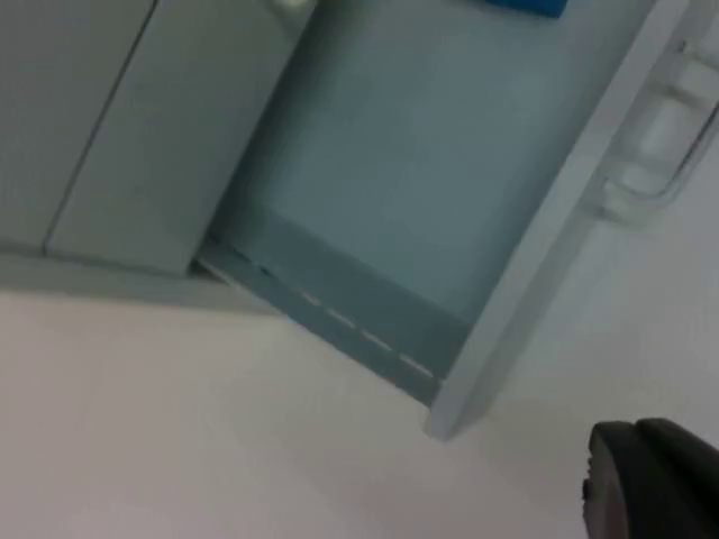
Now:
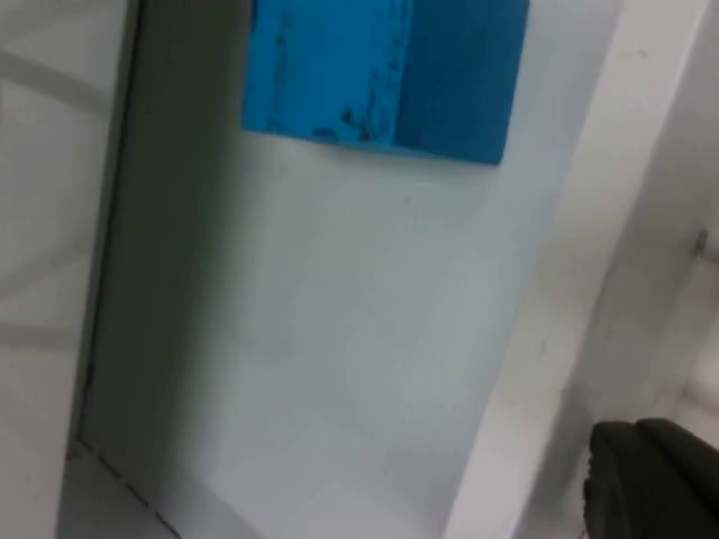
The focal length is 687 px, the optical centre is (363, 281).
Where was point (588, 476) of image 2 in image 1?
on the gripper
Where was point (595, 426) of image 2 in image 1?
on the gripper
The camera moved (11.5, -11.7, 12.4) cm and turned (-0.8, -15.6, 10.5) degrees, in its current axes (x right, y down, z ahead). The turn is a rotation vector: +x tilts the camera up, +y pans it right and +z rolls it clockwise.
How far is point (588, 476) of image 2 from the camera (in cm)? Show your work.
Match in image 1: it moves with the camera, so can't triangulate
Depth ≈ 12.0 cm
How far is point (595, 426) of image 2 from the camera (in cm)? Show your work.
Match in image 1: it moves with the camera, so can't triangulate
Depth ≈ 11.7 cm
